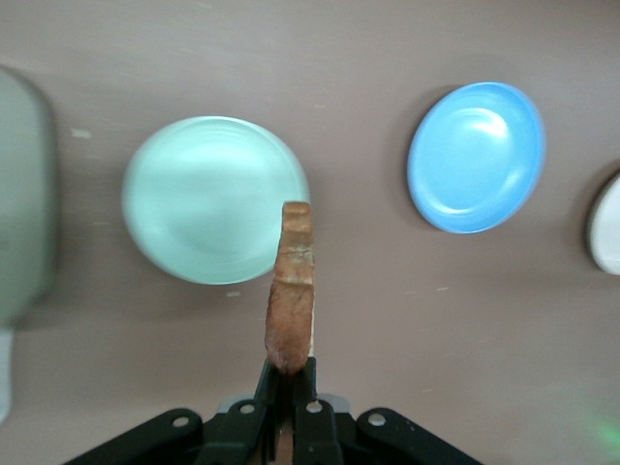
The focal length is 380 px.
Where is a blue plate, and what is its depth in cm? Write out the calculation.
Location: (477, 154)
Endpoints: (443, 229), (509, 85)
Size in pixels = sqrt((509 - 443)**2 + (229 - 85)**2) = 158 px
Actual size ~ 20.2 cm
Distance = focal length * actual size / size in pixels = 380 * 20.2 / 158 = 48.6 cm
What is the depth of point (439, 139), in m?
0.489
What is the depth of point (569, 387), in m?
0.724
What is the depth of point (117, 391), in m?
0.507
